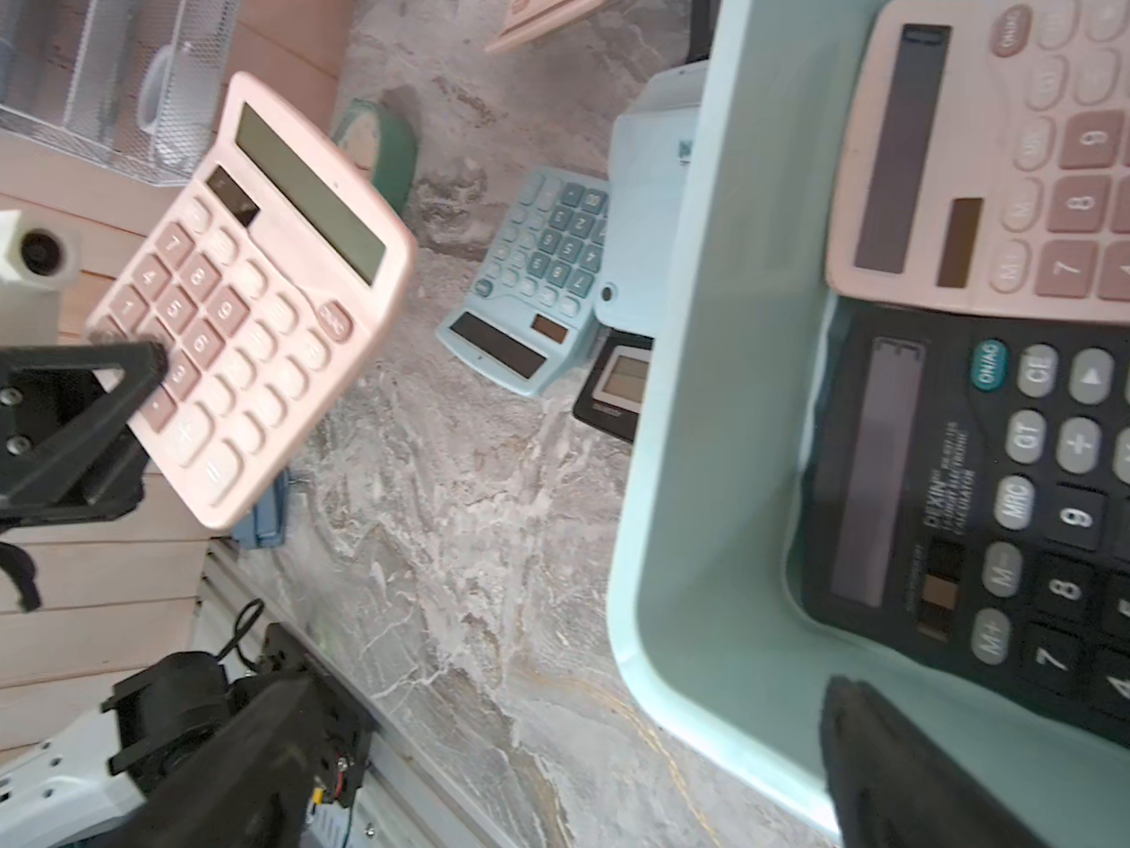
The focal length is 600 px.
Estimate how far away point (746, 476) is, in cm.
22.5
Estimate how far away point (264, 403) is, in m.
0.24
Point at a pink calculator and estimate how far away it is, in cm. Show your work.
Position in the image: (264, 279)
Endpoints: (155, 463), (341, 153)
Size in pixels = √((341 - 155)² + (463 - 153)²) = 362 px
True size ≈ 14.3 cm
Distance from the camera = focal length · true size / size in pixels = 600 · 14.3 / 362 = 23.7 cm
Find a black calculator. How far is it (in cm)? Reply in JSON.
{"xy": [1125, 522], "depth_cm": 18.4}
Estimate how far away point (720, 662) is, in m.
0.19
